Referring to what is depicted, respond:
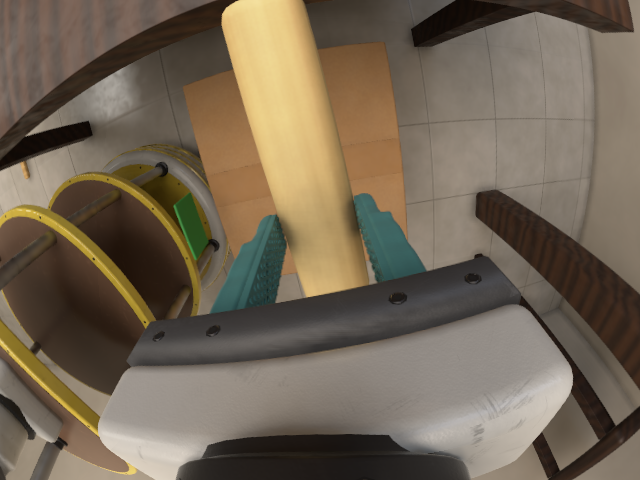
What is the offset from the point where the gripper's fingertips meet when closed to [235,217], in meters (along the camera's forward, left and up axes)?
(0.474, 0.202, 0.042)

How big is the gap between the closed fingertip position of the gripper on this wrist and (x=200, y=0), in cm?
24.8

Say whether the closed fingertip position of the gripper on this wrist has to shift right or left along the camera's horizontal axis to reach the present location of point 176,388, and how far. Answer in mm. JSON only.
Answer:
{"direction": "left", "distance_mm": 33}

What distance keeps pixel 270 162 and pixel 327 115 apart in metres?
0.042

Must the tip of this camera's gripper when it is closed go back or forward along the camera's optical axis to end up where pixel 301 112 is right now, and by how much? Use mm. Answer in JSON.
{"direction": "back", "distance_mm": 42}

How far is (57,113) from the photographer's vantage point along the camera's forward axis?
795 mm

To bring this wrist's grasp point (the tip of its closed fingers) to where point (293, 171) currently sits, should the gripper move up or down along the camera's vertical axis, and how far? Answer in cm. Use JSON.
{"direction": "up", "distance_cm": 2.7}

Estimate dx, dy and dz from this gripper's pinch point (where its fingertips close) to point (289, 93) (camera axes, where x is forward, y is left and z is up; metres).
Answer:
(-0.047, 0.016, 0.066)

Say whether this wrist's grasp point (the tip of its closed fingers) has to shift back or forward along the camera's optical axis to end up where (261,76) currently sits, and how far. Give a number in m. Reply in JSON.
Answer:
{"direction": "back", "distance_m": 0.052}

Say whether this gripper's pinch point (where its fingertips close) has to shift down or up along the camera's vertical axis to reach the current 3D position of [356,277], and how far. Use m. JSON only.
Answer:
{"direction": "down", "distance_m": 0.038}

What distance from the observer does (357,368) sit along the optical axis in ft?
0.168

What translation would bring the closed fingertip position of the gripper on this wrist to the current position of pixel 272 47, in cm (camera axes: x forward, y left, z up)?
(-6.0, 2.5, 9.0)

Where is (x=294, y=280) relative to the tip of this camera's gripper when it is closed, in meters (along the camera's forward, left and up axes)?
(1.019, 0.109, -0.186)

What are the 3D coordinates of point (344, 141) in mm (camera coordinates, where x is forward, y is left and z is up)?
(586, -53, 212)

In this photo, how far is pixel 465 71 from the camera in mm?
819

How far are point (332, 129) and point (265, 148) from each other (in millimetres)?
39

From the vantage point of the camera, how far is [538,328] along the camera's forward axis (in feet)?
0.147

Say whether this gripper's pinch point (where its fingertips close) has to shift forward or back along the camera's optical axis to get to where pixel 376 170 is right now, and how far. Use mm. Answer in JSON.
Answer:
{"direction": "forward", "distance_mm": 428}

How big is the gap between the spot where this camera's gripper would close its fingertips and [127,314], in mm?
448

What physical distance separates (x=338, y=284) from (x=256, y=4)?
0.184 m
